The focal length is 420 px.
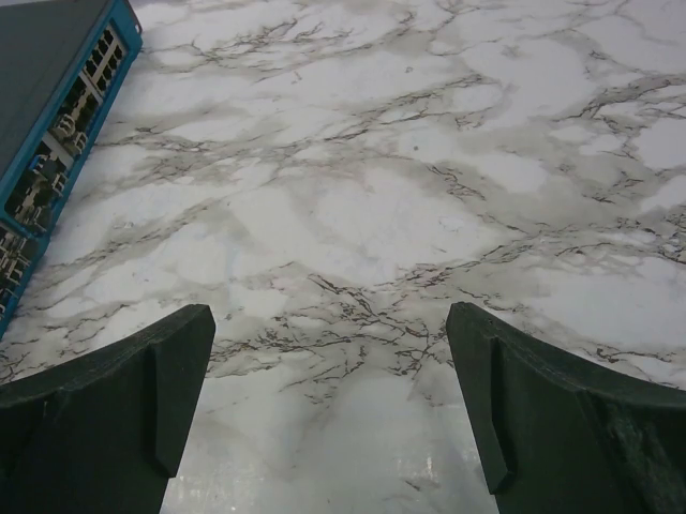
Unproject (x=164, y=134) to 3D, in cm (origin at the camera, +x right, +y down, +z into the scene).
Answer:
(-13.6, -9.4, 31.4)

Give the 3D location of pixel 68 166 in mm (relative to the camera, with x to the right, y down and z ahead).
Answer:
(-192, -64, 287)

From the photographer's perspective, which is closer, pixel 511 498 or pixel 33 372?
pixel 511 498

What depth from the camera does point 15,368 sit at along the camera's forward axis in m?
0.224

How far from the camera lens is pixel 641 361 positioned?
0.190m

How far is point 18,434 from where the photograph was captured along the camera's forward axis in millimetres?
62

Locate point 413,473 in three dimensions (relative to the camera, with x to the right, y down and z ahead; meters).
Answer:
(0.029, 0.091, 0.177)

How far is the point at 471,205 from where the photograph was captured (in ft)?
0.813

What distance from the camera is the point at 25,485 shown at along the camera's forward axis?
65mm

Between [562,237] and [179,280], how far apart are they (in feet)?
0.710

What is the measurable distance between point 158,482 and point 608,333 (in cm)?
19.7

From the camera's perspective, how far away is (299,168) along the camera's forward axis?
10.98 inches

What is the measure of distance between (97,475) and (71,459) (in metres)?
0.010

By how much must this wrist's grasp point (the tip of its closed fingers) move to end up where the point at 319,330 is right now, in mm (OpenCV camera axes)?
(-7, 17, 68)

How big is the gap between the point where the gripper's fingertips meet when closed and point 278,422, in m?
0.076

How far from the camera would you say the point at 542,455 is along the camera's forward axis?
8.1 cm

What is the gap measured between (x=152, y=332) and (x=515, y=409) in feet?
0.306

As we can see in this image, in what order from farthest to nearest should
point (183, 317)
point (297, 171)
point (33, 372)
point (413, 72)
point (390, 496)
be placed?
point (413, 72) → point (297, 171) → point (33, 372) → point (390, 496) → point (183, 317)

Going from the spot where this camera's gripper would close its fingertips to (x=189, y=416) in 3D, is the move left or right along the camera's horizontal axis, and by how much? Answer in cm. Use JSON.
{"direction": "left", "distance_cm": 4.2}

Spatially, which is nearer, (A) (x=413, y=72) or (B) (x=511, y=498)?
(B) (x=511, y=498)

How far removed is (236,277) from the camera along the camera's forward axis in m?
0.239

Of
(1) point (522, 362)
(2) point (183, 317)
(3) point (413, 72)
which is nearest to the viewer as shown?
(1) point (522, 362)

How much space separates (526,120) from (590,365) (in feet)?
0.768

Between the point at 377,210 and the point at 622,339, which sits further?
the point at 377,210

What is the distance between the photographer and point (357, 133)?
0.291 metres

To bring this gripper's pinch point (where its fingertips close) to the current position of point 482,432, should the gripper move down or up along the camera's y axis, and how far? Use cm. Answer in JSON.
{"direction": "down", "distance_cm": 2.8}

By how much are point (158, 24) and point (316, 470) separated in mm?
426
